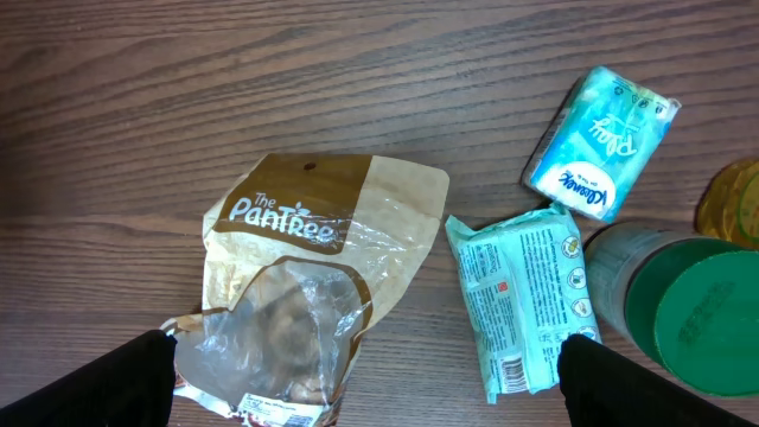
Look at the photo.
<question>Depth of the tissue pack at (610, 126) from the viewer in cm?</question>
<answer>Roughly 20.9 centimetres</answer>
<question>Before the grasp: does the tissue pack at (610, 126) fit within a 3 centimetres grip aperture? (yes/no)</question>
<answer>No</answer>
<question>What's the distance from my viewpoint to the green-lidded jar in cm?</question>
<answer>Roughly 16.3 centimetres</answer>
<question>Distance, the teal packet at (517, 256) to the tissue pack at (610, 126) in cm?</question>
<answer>Roughly 8.7 centimetres</answer>
